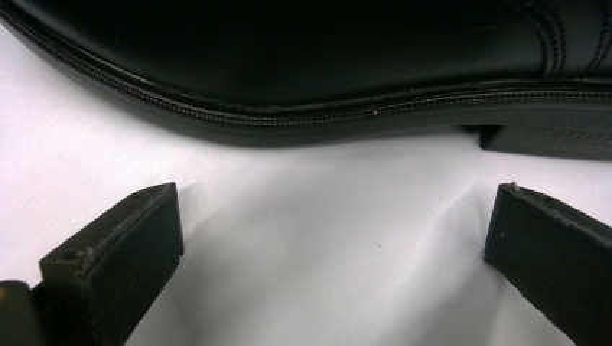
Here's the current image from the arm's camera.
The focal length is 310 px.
- I need to know which is nearer the camera, pixel (146, 124) or pixel (360, 42).
- Pixel (360, 42)
- Which of these is closer to the viewer: pixel (103, 101) or pixel (517, 87)?
- Pixel (517, 87)
- Estimate, in the real 3D scene, the distance from pixel (103, 101) to pixel (517, 87). Use centimetres.
- 15.1 cm
